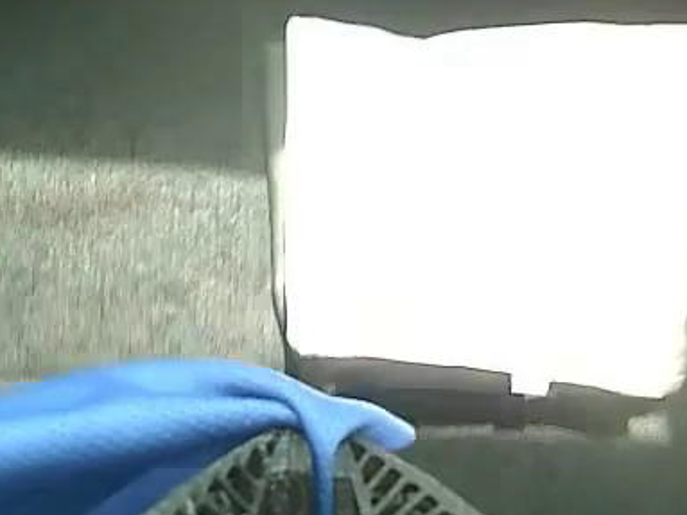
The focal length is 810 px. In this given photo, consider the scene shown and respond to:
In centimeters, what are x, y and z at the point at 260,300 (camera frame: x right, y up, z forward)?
(-3.3, -1.7, 32.5)

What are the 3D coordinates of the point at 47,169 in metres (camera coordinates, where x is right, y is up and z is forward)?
(-0.116, 0.034, 0.324)

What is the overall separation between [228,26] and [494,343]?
17.6cm

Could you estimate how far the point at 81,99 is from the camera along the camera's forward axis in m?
0.335

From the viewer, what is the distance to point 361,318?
1.033 feet

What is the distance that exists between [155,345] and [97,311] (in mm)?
25

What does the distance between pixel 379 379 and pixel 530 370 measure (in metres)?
0.062

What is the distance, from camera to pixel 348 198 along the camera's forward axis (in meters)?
0.329

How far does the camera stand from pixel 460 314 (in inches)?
12.71

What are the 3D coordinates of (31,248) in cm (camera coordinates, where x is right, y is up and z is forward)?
(-11.9, 0.3, 31.4)

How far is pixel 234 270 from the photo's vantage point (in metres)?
0.327

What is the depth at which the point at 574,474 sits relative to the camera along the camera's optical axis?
1.082 ft

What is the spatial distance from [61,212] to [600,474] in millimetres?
241

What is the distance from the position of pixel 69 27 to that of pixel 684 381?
0.983 ft

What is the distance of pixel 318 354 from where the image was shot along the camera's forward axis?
305 mm

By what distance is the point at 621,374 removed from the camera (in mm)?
334

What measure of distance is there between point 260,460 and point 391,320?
19.2cm

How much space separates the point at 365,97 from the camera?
1.120 ft
